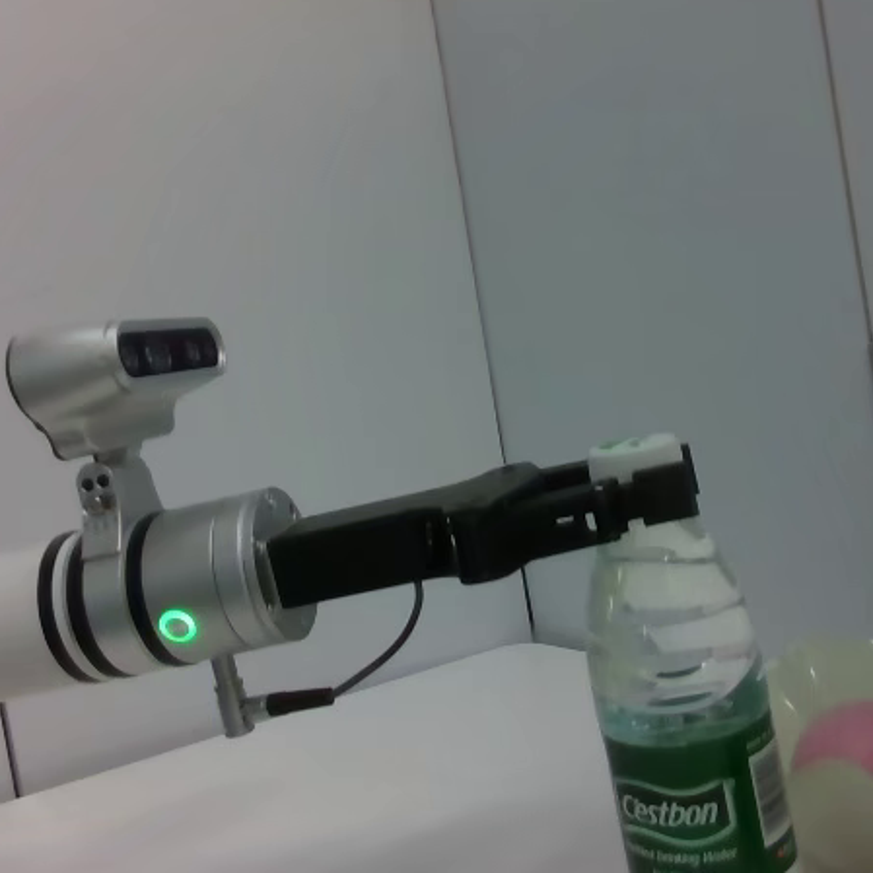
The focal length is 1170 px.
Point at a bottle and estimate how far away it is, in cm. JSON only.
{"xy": [675, 667], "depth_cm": 38.8}
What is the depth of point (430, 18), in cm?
95.3
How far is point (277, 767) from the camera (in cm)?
73.2
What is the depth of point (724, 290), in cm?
71.4
